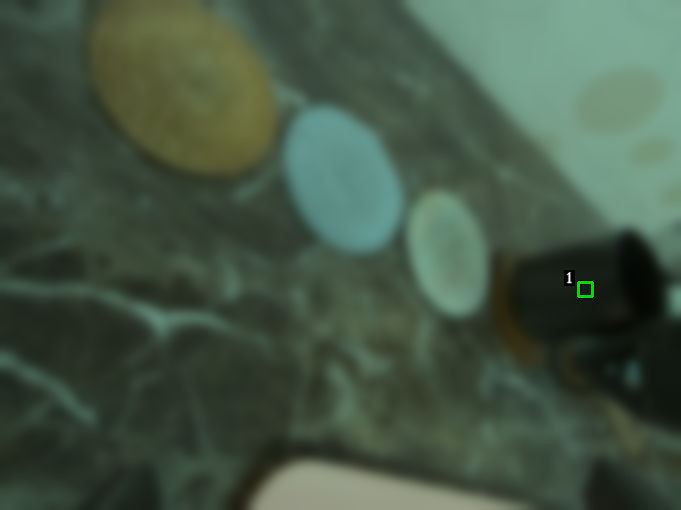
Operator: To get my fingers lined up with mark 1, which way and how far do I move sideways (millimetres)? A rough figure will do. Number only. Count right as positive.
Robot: 171
